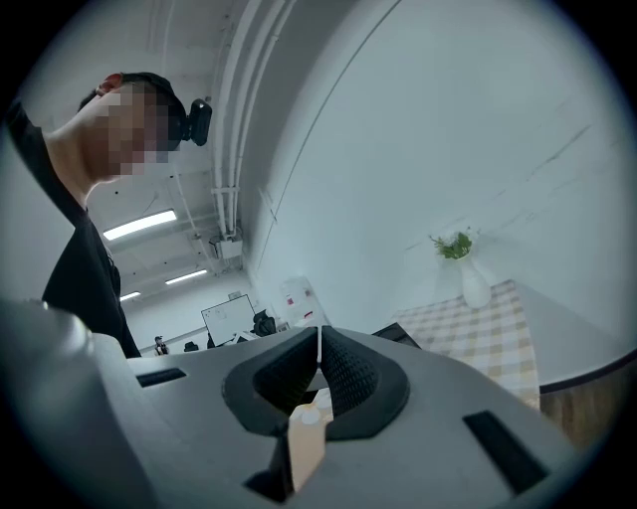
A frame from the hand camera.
depth from camera for the spot at (244, 184)
2623 mm

How far does the camera sit from the spot at (188, 285)?
4113 mm

Compute the depth of the spot at (360, 156) in camera coordinates.
739 mm

What's the z-distance of the spot at (359, 293) from the camera?
1050 mm

Checking: how far is the spot at (447, 297) from my camera right now?
563 mm

